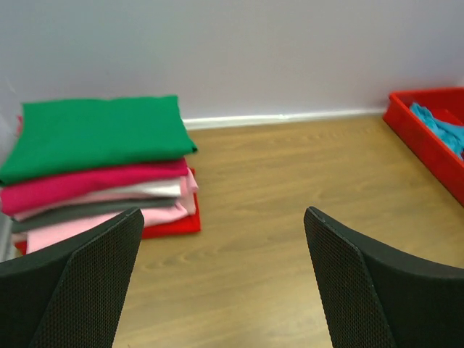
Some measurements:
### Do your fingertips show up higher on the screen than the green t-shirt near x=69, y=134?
no

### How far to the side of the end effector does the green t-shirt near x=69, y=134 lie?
23.1cm to the left

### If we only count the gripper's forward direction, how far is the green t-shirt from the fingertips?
approximately 22.8cm

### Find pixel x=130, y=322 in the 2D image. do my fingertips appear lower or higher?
higher

